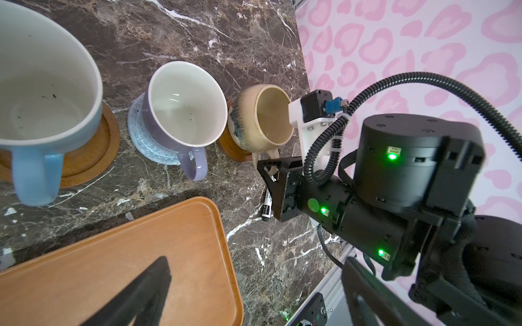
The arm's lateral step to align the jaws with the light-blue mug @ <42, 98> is 8.4 inches left.
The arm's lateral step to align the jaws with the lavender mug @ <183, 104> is 4.1 inches left.
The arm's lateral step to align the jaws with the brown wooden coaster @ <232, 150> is 1.6 inches left.
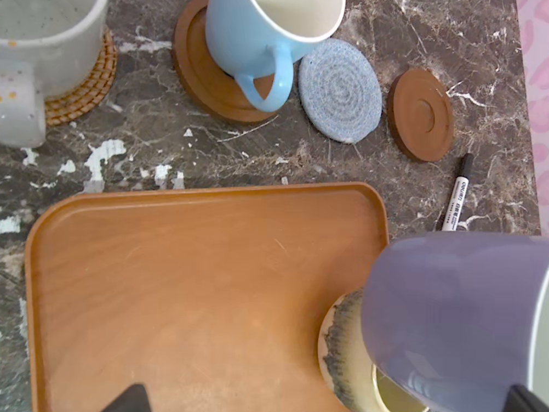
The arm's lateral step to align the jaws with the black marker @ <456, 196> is 6.7 inches right.
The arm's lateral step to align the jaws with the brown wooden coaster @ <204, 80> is 3.9 inches left.
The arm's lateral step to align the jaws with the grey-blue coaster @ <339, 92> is 0.6 inches right.
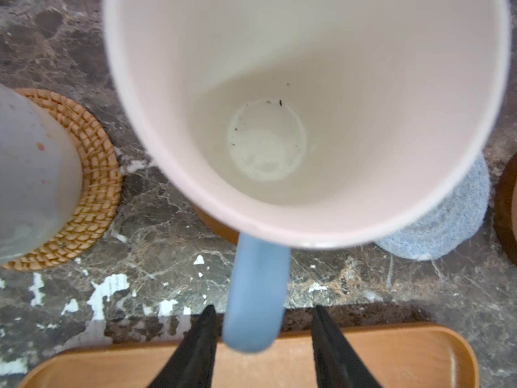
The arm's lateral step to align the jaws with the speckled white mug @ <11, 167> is 4.0 inches left.
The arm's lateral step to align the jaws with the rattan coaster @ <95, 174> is 4.2 inches left.
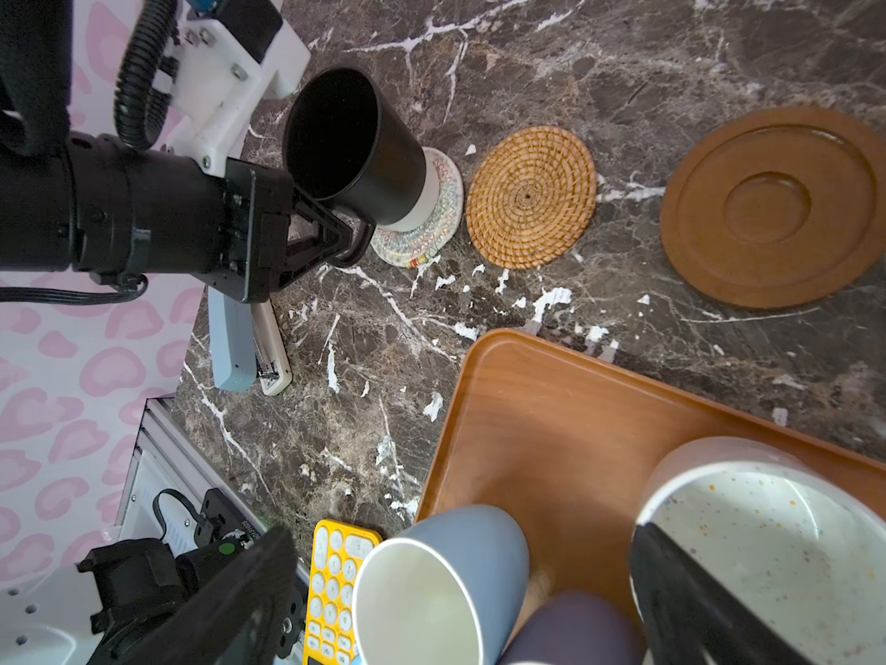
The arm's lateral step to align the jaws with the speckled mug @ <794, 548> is 6.9 inches right.
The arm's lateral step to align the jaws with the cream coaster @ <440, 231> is 0.7 inches left.
